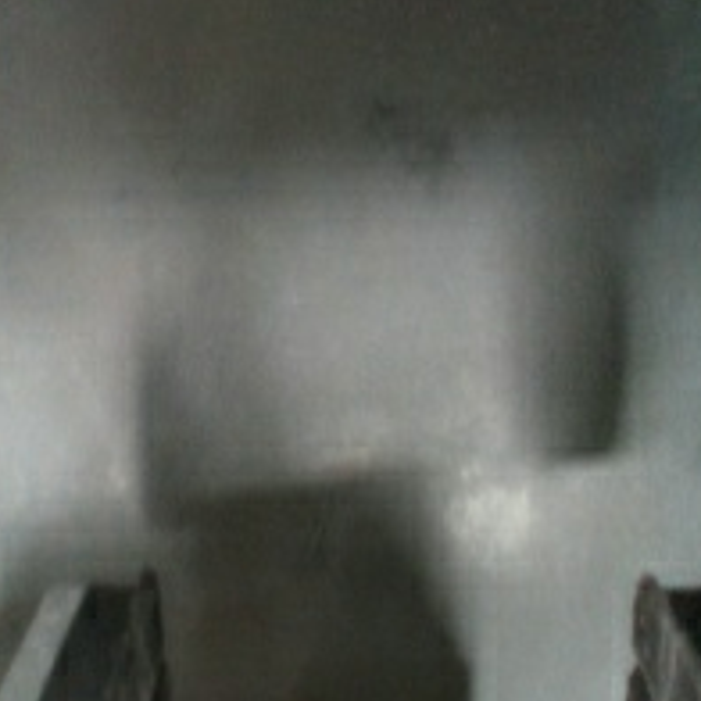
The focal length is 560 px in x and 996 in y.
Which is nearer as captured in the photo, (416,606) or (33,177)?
(33,177)

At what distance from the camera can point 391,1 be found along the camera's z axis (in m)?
0.074

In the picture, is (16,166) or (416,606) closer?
(16,166)

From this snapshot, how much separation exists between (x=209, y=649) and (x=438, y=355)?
0.051m

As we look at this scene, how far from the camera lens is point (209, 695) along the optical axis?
10.5cm

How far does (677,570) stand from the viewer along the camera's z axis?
4.02 inches

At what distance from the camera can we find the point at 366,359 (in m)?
0.088

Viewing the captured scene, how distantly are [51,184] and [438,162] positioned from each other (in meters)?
0.054

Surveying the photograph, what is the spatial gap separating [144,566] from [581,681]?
81mm

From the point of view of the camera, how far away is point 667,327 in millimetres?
89

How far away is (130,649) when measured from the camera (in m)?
0.074

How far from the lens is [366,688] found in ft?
0.349

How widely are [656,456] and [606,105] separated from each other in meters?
0.037

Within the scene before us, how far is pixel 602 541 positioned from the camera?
10.0 centimetres

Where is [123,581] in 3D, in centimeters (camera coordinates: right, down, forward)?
(-3.8, 2.2, 9.7)

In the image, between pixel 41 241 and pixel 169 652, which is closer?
pixel 41 241

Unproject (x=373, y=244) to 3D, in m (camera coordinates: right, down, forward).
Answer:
(0.003, -0.009, 0.083)

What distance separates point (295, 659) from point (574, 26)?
0.075 m

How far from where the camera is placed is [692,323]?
8.9 cm

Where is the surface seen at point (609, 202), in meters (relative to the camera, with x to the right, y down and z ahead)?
(0.038, -0.012, 0.083)
